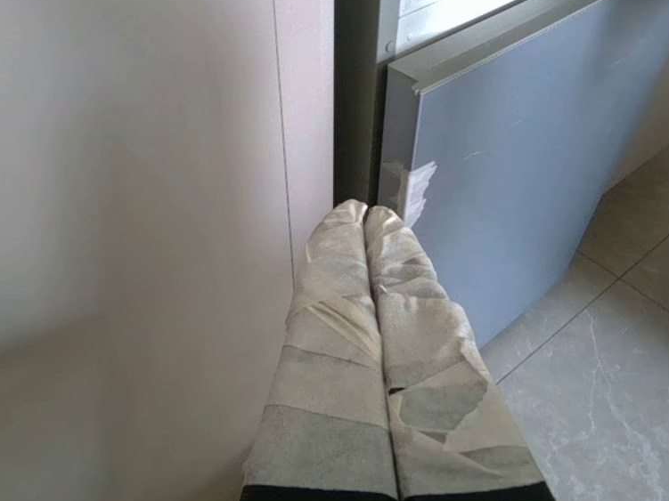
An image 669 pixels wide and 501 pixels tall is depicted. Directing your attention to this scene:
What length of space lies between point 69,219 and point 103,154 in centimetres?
6.4

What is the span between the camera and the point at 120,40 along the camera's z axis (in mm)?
412

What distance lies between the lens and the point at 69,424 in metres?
0.63

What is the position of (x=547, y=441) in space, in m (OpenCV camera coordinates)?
(0.413, 0.375, 1.149)

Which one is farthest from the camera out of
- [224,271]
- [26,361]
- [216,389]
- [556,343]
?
[556,343]

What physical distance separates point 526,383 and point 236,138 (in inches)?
36.58

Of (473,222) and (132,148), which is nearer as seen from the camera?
(132,148)

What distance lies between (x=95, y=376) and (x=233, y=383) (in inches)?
9.45

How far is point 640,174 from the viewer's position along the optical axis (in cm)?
166.7

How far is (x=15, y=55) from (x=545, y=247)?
961 mm

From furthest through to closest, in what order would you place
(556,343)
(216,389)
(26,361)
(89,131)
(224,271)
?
1. (556,343)
2. (216,389)
3. (224,271)
4. (26,361)
5. (89,131)

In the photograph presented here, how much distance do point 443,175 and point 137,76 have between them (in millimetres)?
368

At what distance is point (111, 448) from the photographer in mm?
710

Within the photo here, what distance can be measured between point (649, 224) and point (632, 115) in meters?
0.64

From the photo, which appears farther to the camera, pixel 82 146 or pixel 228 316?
pixel 228 316

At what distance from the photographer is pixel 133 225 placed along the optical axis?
522mm

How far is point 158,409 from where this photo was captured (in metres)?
0.73

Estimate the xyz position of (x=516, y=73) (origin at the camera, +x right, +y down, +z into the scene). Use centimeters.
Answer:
(19.9, -19.7, 65.3)

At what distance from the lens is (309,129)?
0.61m

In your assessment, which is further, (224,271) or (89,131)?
(224,271)

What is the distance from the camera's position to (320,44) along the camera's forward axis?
550 mm

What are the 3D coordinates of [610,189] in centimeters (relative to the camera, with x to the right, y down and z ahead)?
(75.2, -16.7, 162.2)

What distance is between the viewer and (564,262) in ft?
4.14
